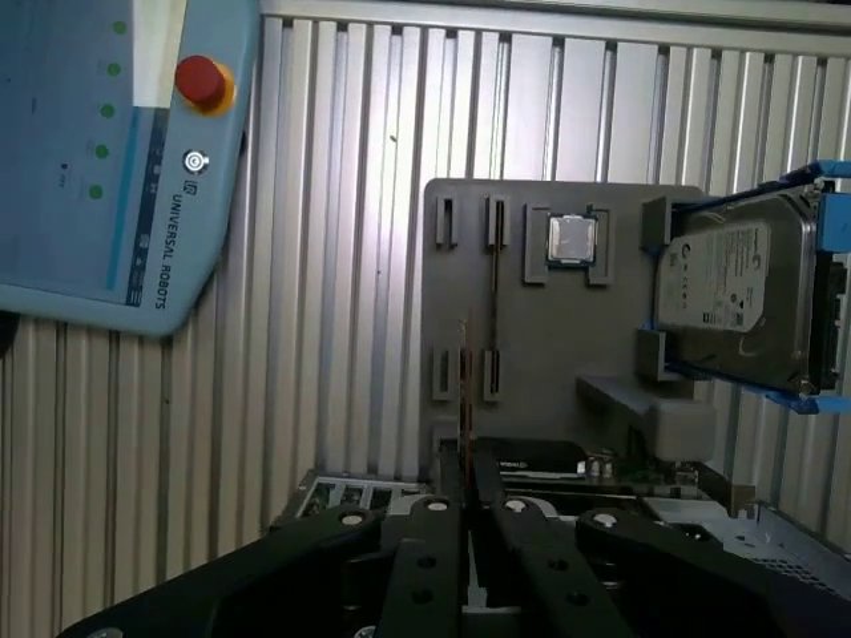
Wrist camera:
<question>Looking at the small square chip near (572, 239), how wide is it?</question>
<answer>About 3.5 centimetres</answer>
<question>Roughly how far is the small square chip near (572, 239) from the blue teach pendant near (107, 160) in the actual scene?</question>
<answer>About 32.6 centimetres</answer>
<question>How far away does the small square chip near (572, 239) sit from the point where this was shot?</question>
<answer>About 37.3 centimetres</answer>
